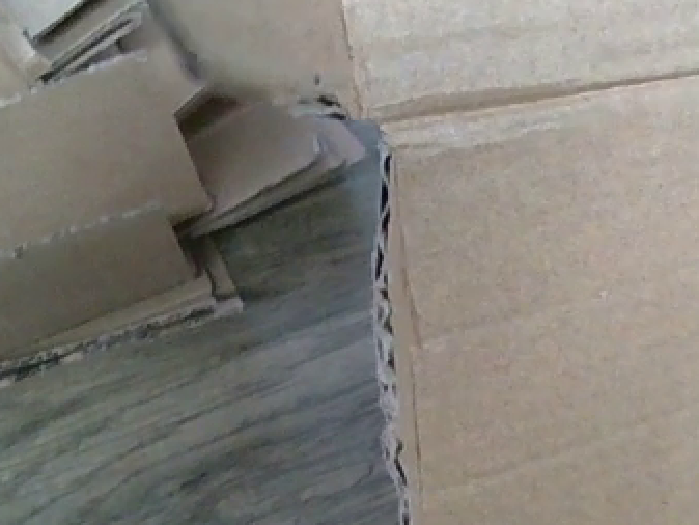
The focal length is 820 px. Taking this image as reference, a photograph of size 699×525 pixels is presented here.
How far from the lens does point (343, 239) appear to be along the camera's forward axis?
0.292m

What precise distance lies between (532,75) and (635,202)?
2.4 centimetres

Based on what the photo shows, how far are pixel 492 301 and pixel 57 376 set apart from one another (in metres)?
0.205

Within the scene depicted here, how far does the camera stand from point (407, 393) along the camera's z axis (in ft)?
0.332

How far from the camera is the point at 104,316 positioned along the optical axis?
25.0 cm

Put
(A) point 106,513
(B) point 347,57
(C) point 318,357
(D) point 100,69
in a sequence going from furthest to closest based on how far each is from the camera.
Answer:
1. (C) point 318,357
2. (A) point 106,513
3. (D) point 100,69
4. (B) point 347,57

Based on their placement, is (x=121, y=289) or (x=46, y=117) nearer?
(x=46, y=117)

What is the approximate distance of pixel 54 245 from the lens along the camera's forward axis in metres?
0.208

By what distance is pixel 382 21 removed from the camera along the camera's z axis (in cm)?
8.7

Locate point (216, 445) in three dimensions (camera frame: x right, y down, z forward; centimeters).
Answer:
(-4.1, 5.6, 24.9)

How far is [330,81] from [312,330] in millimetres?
191

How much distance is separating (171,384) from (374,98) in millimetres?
194

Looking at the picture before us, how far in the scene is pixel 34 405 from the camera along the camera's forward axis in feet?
0.866

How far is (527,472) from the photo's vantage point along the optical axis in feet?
0.364

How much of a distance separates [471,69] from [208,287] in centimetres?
19.0

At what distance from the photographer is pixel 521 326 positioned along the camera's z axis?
0.341ft

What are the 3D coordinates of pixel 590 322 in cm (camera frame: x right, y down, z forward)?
(3.3, 0.8, 10.8)

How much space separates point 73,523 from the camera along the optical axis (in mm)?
239

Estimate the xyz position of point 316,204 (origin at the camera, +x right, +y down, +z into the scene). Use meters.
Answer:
(-0.011, -0.020, 0.302)

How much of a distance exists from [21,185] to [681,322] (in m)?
0.178

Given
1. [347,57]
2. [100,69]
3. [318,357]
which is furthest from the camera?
[318,357]

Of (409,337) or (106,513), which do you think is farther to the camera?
(106,513)
